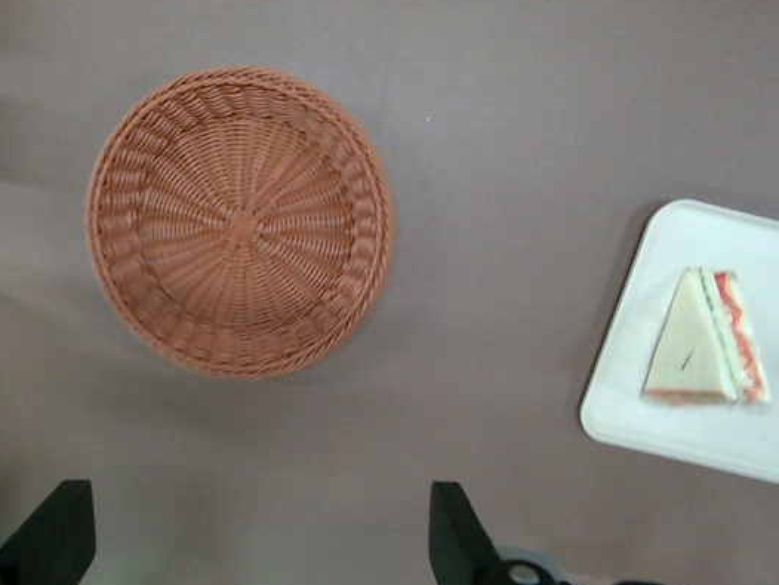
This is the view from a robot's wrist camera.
Sideways, where's the round reddish-brown wicker basket at (240, 214) compared to the fingertips?
Options: 5.5 cm right | 5.5 cm left
5.5 cm left

how much further forward from fingertips to the round reddish-brown wicker basket at (240, 214)
Options: 43.8 cm | 13.0 cm | 23.8 cm
43.8 cm

